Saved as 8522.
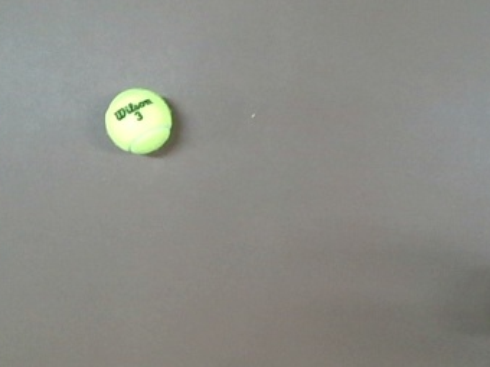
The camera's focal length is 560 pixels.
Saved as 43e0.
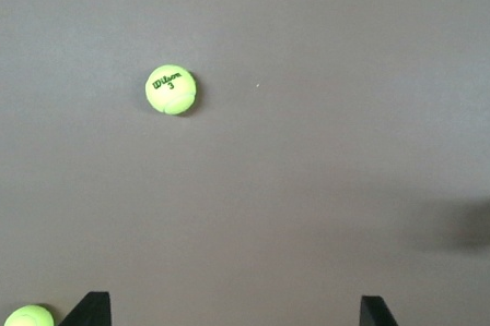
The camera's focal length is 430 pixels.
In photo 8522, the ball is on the left.
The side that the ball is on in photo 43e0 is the left.
